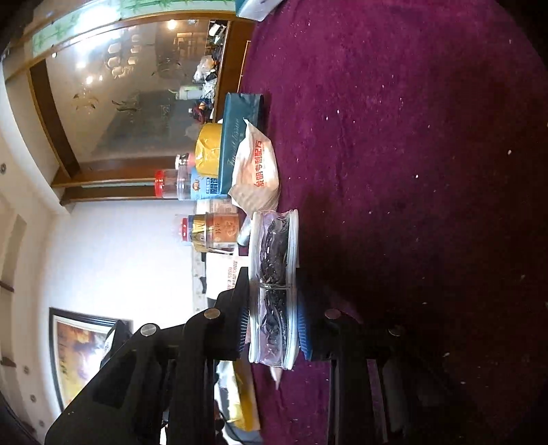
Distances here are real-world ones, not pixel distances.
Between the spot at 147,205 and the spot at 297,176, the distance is 2.13 m.
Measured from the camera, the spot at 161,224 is 1.82 m away.
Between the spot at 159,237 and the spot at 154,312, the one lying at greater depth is the spot at 159,237.
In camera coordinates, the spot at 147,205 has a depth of 1.86 m.
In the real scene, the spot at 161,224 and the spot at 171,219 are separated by 0.12 m, point to point.
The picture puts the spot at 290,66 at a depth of 0.18 m.
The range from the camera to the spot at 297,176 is 0.17 m.
